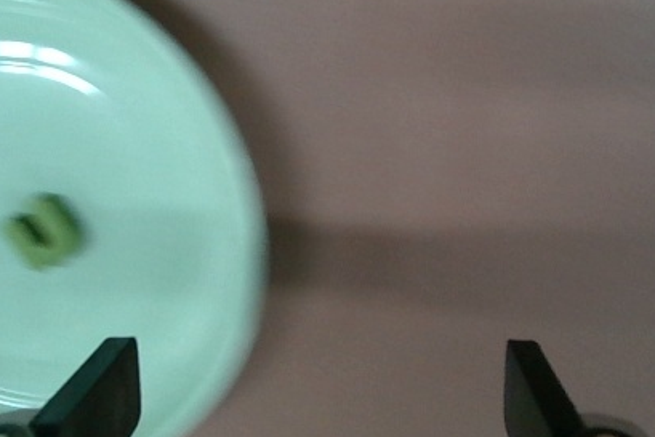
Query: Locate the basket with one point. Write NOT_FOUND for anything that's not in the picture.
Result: NOT_FOUND
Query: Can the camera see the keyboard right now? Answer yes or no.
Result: No.
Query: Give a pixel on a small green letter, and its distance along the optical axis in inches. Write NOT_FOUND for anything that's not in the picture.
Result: (44, 231), 9.1 inches
